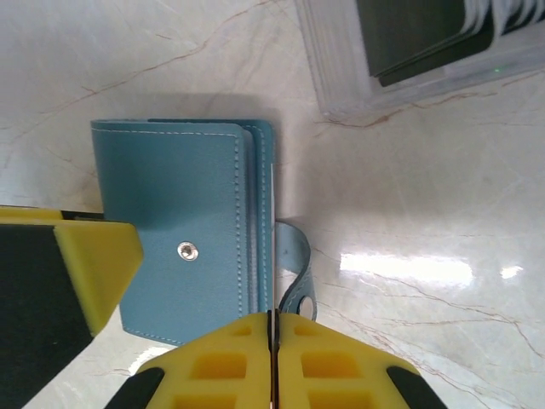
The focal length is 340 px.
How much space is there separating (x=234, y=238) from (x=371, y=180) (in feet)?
0.18

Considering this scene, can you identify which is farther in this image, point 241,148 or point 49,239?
point 241,148

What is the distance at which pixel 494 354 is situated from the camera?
0.420 ft

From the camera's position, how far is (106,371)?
0.21m

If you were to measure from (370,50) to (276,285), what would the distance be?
97 millimetres

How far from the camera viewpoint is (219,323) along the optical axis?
5.76 inches

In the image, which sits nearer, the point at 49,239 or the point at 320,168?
the point at 49,239

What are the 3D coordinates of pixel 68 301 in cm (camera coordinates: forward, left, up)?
(9.5, 5.7, -2.7)

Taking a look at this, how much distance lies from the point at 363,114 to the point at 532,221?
2.63 inches

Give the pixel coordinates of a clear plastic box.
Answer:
(341,95)

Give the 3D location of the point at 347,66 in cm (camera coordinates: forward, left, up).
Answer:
(11.5, -2.7, 4.8)

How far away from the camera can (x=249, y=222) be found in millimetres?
129

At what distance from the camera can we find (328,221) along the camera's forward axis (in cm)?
13.4

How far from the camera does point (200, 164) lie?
0.12 m

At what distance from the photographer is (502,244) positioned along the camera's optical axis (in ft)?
0.38

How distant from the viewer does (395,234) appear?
0.13m

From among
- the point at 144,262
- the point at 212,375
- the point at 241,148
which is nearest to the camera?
the point at 212,375
